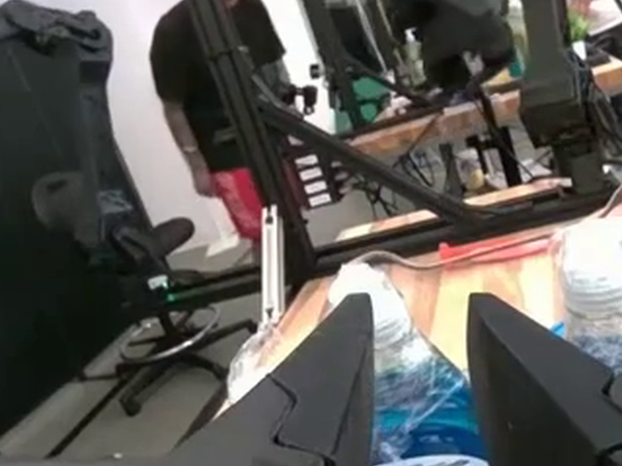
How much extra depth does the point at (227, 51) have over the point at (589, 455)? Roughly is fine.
approximately 718 mm
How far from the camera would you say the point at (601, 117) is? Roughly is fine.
approximately 666 mm
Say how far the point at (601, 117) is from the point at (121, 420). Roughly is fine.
approximately 2408 mm
